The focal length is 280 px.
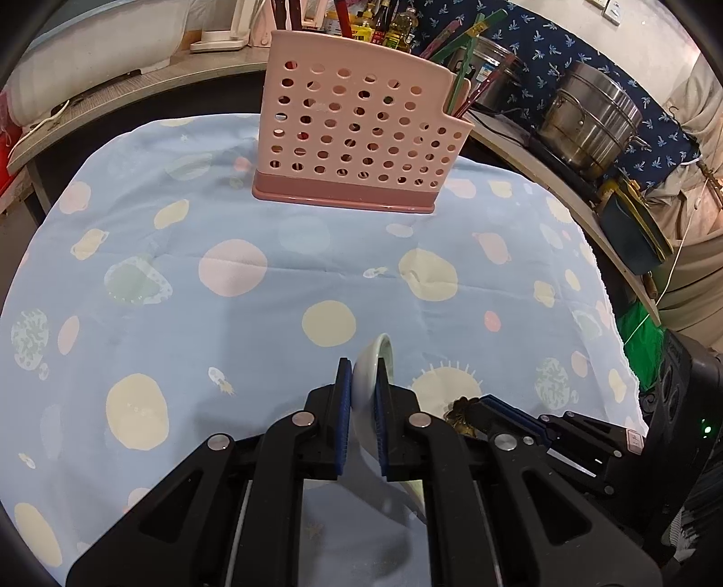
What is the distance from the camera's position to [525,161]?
52.1 centimetres

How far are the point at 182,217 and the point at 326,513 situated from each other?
0.234m

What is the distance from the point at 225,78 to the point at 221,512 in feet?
1.899

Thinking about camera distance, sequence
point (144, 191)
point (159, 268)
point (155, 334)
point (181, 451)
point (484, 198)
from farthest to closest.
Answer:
point (484, 198), point (144, 191), point (159, 268), point (155, 334), point (181, 451)

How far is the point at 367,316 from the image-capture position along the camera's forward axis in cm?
19.2

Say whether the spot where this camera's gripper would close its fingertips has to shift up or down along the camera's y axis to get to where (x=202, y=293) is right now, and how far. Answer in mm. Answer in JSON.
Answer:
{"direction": "up", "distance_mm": 34}

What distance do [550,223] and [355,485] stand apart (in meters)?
0.421

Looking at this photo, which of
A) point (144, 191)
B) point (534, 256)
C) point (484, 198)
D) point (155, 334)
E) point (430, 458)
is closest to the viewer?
point (430, 458)

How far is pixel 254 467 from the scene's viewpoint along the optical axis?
0.214 ft

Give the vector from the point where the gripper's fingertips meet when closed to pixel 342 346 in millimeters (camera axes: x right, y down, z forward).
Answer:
(-12, -1, 45)

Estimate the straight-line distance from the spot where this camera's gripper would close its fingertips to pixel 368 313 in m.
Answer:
0.066

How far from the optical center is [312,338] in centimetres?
17.2

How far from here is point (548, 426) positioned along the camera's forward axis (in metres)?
0.134

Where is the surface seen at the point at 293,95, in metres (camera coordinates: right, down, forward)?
(-0.049, -0.144, 0.160)

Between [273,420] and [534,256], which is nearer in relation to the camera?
[273,420]

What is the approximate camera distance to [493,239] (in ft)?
0.917

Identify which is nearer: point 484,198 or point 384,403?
point 384,403

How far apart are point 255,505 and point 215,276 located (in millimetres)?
162

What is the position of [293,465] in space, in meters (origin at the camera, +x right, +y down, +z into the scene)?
(-0.017, 0.044, 0.060)

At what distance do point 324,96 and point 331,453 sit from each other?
212 millimetres

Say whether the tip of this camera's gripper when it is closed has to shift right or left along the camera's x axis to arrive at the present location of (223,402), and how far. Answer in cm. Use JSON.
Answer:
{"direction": "left", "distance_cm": 7.8}

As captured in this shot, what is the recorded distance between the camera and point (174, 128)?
0.747 feet

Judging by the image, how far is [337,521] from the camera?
0.114 m

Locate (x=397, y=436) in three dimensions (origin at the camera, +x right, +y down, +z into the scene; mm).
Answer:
(11, 43, 75)

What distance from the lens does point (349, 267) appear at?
0.690ft

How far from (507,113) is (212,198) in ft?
4.026

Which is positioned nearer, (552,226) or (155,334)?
(155,334)
